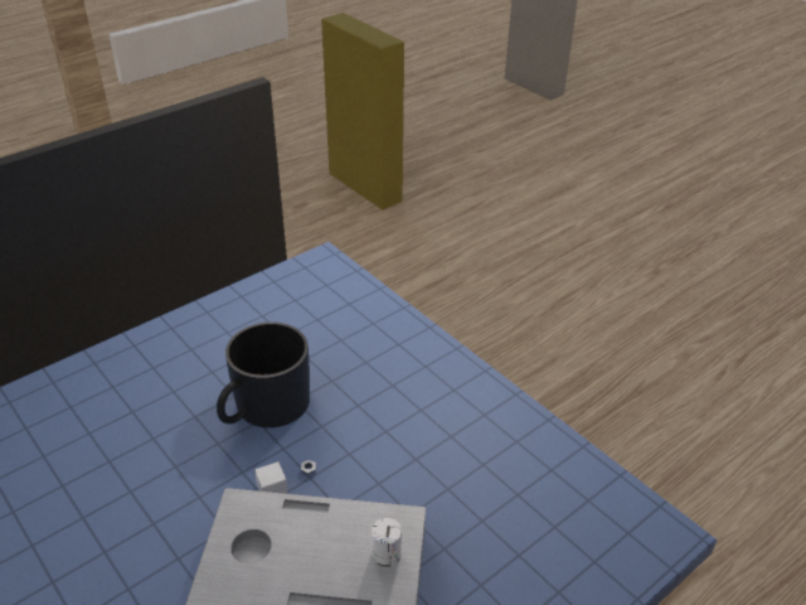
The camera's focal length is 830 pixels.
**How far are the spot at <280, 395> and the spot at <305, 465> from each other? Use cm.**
8.7 cm.

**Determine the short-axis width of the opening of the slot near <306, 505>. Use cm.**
1.2 cm.

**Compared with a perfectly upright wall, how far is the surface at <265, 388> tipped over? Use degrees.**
1 degree.

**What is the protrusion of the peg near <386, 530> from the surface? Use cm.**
3.8 cm.

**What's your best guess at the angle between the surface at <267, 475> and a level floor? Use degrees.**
0 degrees.

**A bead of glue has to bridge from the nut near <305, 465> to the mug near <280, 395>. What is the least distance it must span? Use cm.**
6.9 cm.

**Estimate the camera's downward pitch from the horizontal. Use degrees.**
39 degrees.

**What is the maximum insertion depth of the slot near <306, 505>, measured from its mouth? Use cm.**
0.5 cm.

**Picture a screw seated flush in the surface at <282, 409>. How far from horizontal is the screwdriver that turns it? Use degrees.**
3 degrees.

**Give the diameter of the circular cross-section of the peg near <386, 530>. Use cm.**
2.9 cm.

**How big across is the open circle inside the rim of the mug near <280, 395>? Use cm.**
9.0 cm.

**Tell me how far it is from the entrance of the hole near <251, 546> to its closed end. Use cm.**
1.4 cm.

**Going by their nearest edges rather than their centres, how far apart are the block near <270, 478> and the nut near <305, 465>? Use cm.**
2.3 cm.

